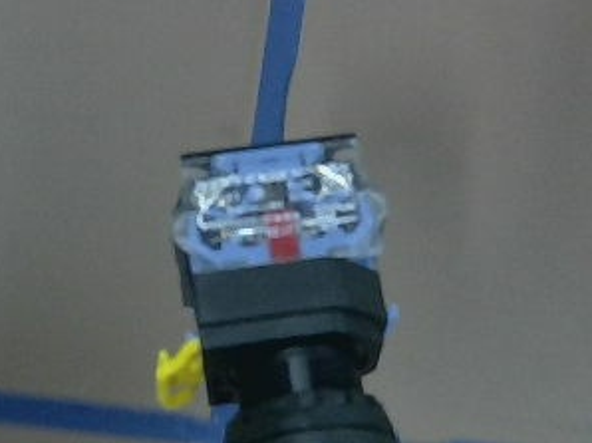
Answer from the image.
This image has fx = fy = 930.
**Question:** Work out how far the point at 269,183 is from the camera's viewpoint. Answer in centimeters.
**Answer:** Its depth is about 16 centimeters.

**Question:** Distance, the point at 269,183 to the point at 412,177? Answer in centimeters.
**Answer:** Close to 12 centimeters.

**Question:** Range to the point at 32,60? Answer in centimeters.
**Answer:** Close to 26 centimeters.

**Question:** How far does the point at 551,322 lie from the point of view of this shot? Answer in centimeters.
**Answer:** 29 centimeters, roughly.

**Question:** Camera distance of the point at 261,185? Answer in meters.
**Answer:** 0.16 meters or so.

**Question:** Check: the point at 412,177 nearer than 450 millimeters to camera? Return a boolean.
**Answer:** true

